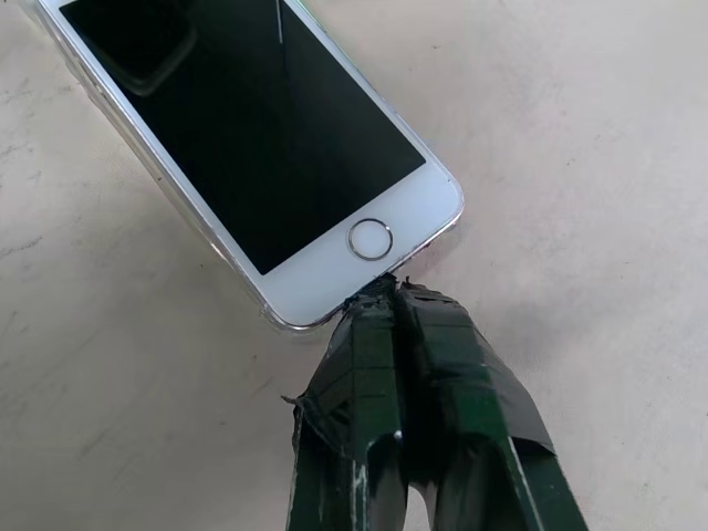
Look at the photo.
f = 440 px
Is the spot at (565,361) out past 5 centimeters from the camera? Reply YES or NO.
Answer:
YES.
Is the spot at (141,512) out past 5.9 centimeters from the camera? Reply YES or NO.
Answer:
YES.
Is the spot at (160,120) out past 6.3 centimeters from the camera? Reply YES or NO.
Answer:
YES.
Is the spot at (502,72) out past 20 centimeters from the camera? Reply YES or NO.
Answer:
NO.
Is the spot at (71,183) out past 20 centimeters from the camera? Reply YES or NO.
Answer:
NO.
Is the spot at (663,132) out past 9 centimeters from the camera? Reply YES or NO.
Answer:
YES.
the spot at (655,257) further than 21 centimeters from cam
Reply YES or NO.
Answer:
NO.
